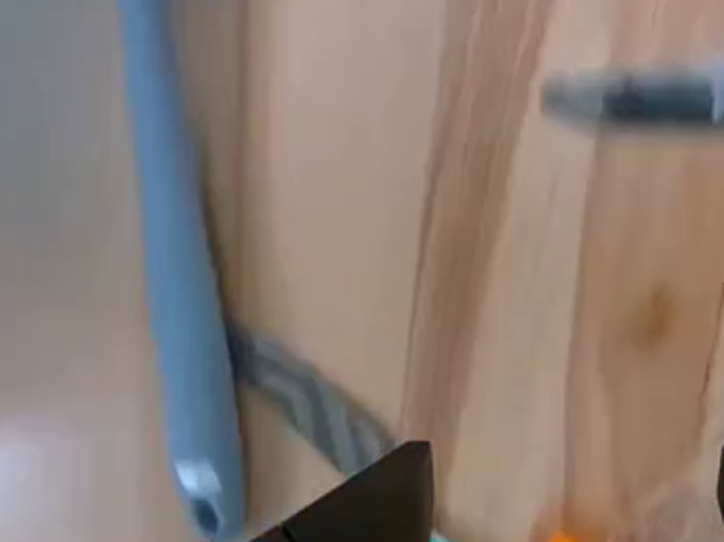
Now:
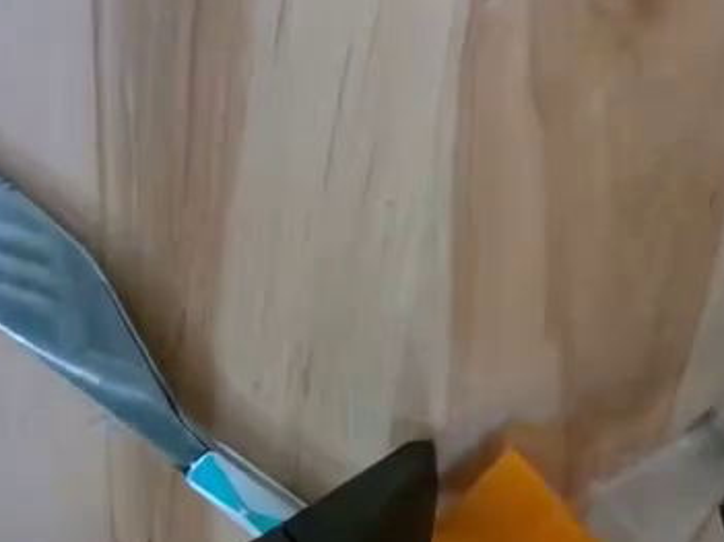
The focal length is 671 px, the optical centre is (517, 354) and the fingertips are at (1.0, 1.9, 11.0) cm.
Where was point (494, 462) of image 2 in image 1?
[555, 533]
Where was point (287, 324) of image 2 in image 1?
[484, 479]
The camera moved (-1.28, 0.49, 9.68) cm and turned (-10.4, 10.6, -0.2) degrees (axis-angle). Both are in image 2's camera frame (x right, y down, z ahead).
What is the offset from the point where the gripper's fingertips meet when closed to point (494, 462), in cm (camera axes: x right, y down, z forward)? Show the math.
Match in image 1: (555, 533)
Lens distortion: too large to triangulate
Depth ≈ 10.8 cm
Right of the camera = (x - centre x) · depth / focal length = (494 - 517) · 10.8 / 671 = -0.4 cm
Down from the camera = (y - centre y) · depth / focal length = (462 - 354) · 10.8 / 671 = 1.7 cm
From the fingertips = (right, down, depth) - fingertips = (-0.4, 1.7, 10.8) - (1.0, 1.9, 11.0) = (-1.4, -0.2, -0.2) cm
Between the fingers? yes
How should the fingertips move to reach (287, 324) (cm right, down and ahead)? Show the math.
Match in image 1: (484, 479)
Lens distortion: small
Without the rotation = (484, 479) rotated by (10.4, -10.6, 0.2) degrees = (358, 357)
Shift in x = 358 - 287 = 71 px
Pixels from centre = 358 - 517 = -159 px
Depth = (focal length · move right - pixels from centre · move ahead) / shift = (671 · (-1.28) - (-159) · 9.68) / 71 = (-858.88 - (-1539.12)) / 71 = 680.24 / 71 = 9.6 cm
Right of the camera = (x - centre x) · depth / focal length = (287 - 517) · 9.6 / 671 = -3.3 cm
Down from the camera = (y - centre y) · depth / focal length = (324 - 354) · 9.6 / 671 = -0.4 cm
From the fingertips = (right, down, depth) - fingertips = (-3.3, -0.4, 9.6) - (1.0, 1.9, 11.0) = (-4.3, -2.3, -1.4) cm
Between the fingers? no
